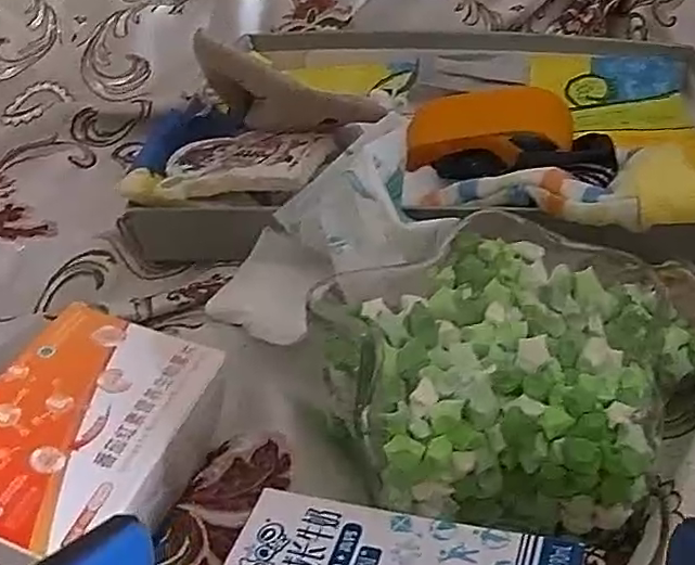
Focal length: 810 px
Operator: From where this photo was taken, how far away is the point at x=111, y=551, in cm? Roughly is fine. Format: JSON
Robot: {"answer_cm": 11}
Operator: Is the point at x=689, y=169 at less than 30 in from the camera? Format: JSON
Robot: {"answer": true}
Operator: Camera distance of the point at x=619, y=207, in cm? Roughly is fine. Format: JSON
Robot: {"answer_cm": 35}
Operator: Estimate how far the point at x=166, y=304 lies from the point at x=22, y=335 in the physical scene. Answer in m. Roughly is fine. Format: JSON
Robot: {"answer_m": 0.08}
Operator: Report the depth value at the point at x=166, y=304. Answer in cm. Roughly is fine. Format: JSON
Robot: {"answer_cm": 40}
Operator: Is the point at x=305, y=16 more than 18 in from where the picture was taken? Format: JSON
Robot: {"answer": true}
